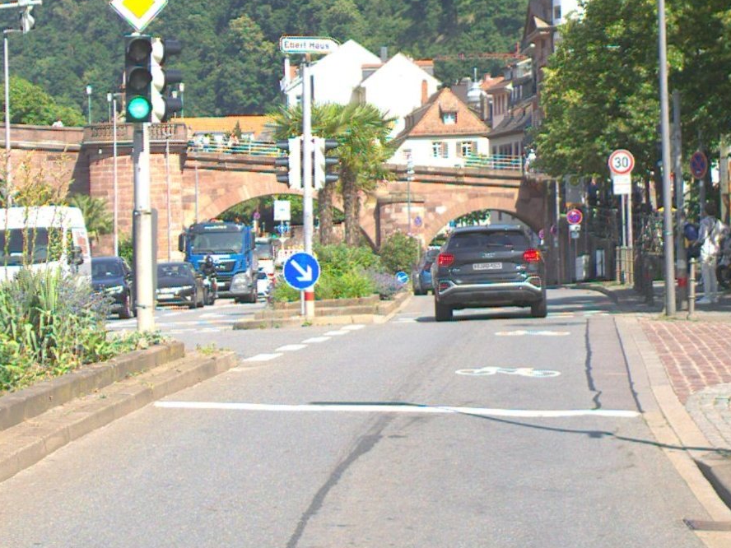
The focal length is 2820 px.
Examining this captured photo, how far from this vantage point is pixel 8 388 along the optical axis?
1792 centimetres

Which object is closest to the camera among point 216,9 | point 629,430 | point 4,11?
point 629,430

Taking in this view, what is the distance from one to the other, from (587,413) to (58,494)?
723cm

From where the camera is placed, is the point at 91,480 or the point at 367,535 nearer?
the point at 367,535

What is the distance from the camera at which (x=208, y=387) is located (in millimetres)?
23675

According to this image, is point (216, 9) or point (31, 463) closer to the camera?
point (31, 463)

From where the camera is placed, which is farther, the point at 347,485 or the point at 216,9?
the point at 216,9

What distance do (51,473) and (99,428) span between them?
6.98ft

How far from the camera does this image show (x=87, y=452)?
17538 millimetres

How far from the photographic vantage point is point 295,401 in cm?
2219

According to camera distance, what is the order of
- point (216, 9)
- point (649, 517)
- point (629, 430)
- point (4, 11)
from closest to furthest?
1. point (649, 517)
2. point (629, 430)
3. point (216, 9)
4. point (4, 11)

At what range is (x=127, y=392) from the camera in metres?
21.1

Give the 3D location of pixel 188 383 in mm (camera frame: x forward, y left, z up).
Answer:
(23108, 1448, -897)

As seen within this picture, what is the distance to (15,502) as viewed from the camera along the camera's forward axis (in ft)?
48.3

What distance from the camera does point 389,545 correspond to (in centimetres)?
1293

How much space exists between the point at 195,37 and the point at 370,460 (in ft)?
35.5

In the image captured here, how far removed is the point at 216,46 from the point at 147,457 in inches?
421

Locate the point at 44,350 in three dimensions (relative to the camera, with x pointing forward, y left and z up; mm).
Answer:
(20634, 2355, -563)

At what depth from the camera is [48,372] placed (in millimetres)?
20426

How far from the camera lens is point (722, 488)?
15.9m

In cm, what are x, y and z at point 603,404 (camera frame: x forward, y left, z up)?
(2207, -185, -101)

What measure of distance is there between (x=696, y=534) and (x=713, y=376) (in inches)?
466

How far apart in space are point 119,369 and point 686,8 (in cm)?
2342
